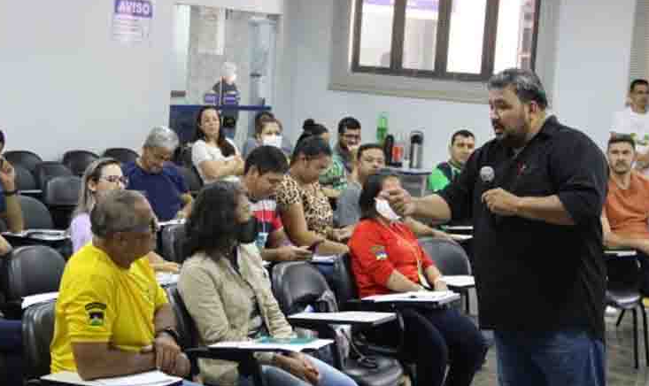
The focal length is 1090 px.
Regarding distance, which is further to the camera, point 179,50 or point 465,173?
point 179,50

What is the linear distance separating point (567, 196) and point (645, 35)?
23.0 feet

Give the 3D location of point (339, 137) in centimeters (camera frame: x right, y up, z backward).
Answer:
(12, 45, -878)

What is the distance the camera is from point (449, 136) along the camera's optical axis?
426 inches

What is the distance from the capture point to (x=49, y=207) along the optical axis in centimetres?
714

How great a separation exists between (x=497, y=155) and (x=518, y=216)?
304 millimetres

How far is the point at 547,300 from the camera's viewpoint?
342cm

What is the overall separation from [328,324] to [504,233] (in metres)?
1.16

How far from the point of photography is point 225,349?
377cm

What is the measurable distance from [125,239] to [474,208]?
3.84 ft

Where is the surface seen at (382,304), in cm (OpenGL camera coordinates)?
(26, -50, -489)

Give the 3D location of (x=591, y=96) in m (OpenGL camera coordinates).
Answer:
(2.49, 0.90, -10.09)

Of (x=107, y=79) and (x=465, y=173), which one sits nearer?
(x=465, y=173)

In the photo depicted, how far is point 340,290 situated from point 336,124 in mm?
6473

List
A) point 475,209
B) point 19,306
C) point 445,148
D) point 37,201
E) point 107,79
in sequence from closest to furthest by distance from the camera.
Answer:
point 475,209 → point 19,306 → point 37,201 → point 107,79 → point 445,148

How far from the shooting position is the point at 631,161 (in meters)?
6.77

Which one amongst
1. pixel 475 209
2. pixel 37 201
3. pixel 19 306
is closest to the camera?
pixel 475 209

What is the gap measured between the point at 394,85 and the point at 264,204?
19.1ft

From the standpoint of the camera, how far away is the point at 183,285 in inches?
157

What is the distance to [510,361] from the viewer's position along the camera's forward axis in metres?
3.62

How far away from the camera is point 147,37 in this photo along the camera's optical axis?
9.49m

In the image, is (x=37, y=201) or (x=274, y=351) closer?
(x=274, y=351)

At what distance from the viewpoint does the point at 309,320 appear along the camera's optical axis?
4.40m
